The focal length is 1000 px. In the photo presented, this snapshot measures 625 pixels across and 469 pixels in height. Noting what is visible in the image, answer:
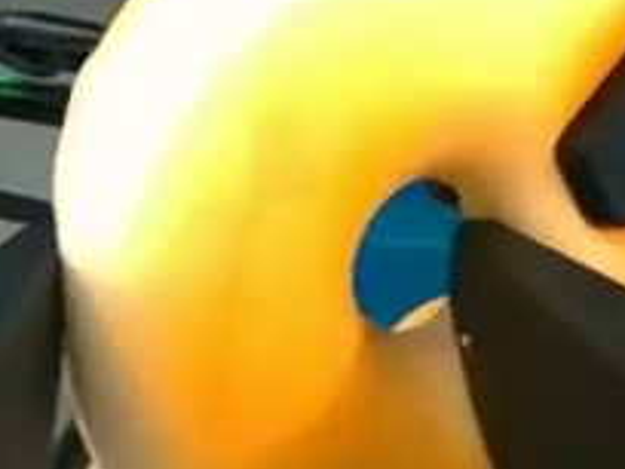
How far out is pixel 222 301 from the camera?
9.1cm

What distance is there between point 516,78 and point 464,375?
32 mm

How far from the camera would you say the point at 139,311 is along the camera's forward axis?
9.0cm

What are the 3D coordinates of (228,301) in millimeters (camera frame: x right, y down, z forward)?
(-8, 6, 91)

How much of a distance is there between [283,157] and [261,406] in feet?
0.08

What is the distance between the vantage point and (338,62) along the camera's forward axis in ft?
0.29

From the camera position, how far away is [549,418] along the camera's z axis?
0.297 feet

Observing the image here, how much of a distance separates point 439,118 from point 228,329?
0.03 metres

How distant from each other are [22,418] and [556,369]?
0.04m

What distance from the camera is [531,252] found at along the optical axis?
99 millimetres

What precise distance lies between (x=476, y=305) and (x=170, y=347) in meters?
0.03

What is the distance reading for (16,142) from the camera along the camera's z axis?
82.38 inches

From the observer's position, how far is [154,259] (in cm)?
8.8

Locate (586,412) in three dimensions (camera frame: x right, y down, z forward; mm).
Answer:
(21, 14, 84)

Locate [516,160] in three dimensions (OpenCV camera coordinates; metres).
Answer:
(0.019, -0.007, 0.099)

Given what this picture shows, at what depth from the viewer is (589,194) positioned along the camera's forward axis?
0.10m

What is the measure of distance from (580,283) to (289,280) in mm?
26

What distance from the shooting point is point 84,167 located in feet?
0.29
